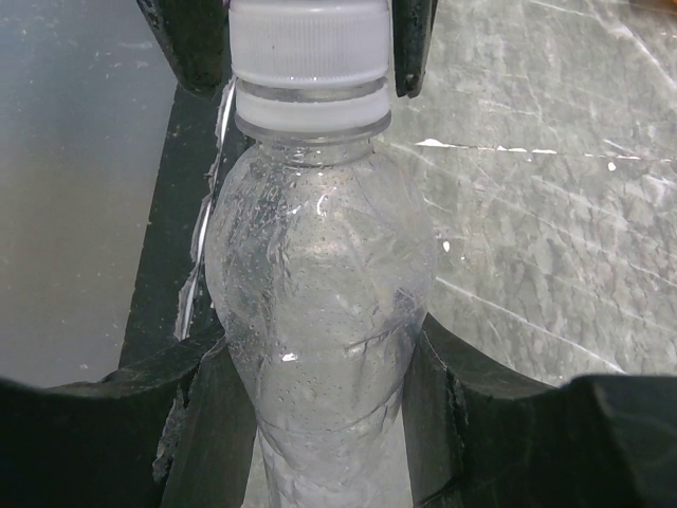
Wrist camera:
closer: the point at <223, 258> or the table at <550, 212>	point at <223, 258>
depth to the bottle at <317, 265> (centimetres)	8.3
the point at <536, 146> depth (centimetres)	33.2
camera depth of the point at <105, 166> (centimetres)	37.5
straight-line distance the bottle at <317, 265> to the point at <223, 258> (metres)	0.021
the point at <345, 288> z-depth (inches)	3.3
